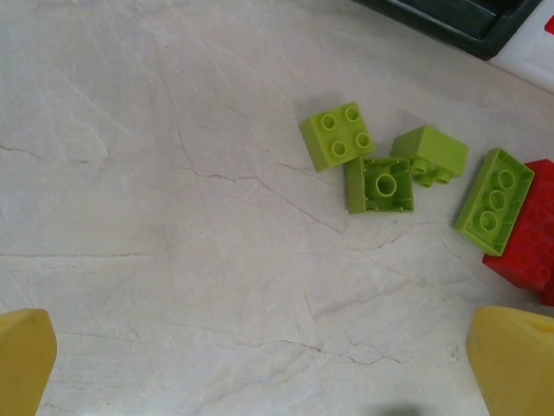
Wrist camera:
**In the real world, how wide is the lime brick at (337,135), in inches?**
1.4 inches

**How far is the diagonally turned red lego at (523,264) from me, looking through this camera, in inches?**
9.9 inches

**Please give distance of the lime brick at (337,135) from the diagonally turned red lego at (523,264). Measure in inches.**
5.6 inches

